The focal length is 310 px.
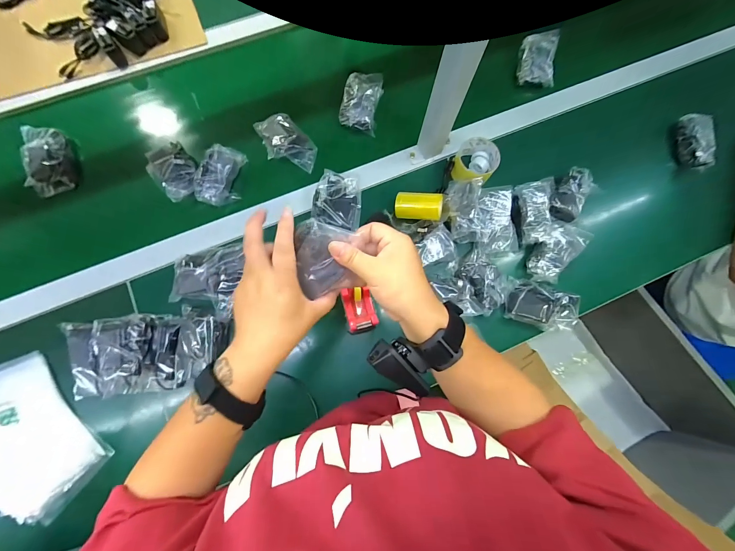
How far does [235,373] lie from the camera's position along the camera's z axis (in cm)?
28.4

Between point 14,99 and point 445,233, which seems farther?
point 14,99

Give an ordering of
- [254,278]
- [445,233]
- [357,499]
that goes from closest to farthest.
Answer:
[357,499] < [254,278] < [445,233]

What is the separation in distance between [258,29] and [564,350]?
1.221m

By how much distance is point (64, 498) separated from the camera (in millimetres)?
517

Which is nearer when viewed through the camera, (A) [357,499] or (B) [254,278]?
(A) [357,499]

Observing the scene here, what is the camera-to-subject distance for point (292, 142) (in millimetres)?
619

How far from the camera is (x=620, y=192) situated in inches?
32.75

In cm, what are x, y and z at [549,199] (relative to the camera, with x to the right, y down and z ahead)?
(35.6, -14.8, 60.5)

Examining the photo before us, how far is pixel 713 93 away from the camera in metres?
0.718

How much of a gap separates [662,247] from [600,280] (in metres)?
0.165

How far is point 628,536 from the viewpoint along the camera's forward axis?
6.83 inches

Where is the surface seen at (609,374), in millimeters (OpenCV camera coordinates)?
(698, 286, 895)

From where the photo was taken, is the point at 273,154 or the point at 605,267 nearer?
the point at 273,154

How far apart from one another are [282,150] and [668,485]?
1330 millimetres

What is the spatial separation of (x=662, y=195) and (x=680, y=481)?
763mm

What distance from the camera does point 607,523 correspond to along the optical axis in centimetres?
18.3

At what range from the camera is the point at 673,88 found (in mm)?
739

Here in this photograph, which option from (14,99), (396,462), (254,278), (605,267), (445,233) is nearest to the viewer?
(396,462)

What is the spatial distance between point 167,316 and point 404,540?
1.824 feet

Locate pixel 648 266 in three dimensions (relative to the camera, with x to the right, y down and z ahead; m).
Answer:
(0.685, -0.023, 0.757)

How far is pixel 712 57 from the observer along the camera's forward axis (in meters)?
0.754

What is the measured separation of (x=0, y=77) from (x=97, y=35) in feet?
0.784
